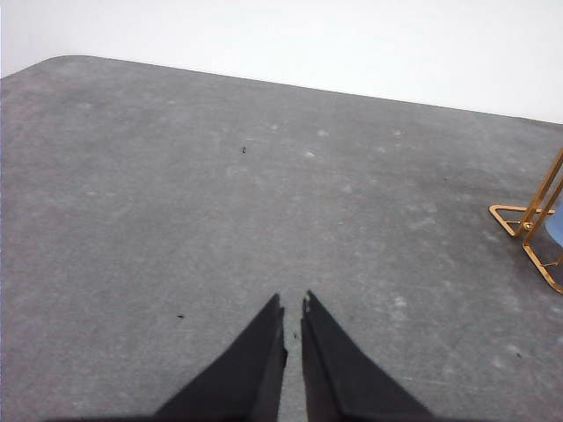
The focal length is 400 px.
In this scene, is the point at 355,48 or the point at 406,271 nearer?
the point at 406,271

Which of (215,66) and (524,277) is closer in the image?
(524,277)

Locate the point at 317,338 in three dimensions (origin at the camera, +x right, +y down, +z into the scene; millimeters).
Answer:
(6, 31, 96)

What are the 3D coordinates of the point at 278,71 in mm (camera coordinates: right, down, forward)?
(-25, -241, 694)

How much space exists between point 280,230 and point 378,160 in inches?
8.06

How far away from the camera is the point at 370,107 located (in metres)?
0.66

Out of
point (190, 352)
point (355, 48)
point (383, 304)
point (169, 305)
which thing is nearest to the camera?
point (190, 352)

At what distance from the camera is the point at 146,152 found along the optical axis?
429 mm

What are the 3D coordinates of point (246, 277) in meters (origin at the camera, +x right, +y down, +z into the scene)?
(-0.034, 0.049, 0.292)

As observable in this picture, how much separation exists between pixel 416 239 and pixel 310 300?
0.854 feet

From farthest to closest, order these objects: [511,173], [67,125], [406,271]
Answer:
[511,173] > [67,125] > [406,271]

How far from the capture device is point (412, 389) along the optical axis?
0.766 ft

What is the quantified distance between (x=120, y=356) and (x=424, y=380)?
17.7 cm

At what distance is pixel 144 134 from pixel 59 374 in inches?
12.31

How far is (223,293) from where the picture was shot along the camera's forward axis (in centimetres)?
27.6

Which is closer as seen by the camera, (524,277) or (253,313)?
(253,313)

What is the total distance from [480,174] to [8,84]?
62.8 cm

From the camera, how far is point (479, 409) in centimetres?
22.9

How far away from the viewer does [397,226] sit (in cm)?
37.5

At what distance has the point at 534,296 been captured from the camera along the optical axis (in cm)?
31.8

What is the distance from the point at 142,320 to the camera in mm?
248

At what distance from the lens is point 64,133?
0.44 meters

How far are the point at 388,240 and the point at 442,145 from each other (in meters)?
0.27
